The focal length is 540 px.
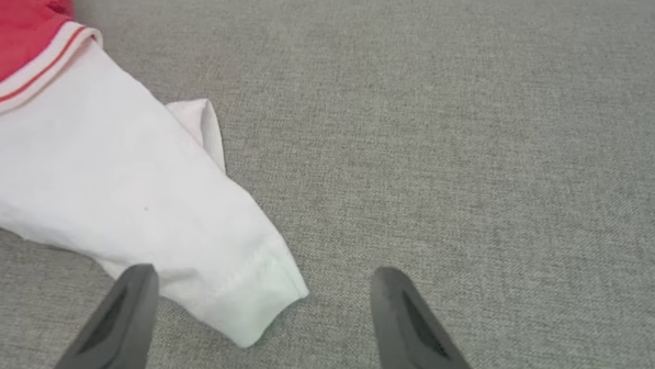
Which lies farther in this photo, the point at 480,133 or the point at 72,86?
the point at 480,133

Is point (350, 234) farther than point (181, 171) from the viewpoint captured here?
Yes

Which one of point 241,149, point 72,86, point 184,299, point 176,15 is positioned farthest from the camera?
point 176,15

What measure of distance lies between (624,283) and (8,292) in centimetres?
19.6

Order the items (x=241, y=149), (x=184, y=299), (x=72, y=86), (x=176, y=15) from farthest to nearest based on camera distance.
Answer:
(x=176, y=15)
(x=241, y=149)
(x=72, y=86)
(x=184, y=299)

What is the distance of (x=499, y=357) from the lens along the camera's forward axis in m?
0.16

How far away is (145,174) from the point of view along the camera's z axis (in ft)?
0.52

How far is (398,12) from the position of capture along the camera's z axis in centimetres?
29.4

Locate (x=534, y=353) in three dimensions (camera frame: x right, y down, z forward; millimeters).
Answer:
(58, 48, 163)

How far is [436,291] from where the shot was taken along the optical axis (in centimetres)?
17.4

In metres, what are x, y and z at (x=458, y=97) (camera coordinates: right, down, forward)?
(0.054, -0.037, 0.238)

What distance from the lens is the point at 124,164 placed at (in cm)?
15.8

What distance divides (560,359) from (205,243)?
105 millimetres

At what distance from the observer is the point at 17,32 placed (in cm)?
19.1

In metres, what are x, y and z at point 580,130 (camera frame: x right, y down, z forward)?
(0.098, -0.021, 0.227)

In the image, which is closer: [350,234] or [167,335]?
[167,335]

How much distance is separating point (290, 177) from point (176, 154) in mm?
53

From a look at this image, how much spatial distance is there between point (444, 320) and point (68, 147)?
0.412ft

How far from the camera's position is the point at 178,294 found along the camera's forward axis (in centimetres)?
14.7

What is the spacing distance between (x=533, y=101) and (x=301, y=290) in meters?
0.14

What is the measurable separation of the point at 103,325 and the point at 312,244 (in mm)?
103

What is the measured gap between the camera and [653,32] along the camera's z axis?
0.927 feet

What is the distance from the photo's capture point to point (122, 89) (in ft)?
0.57
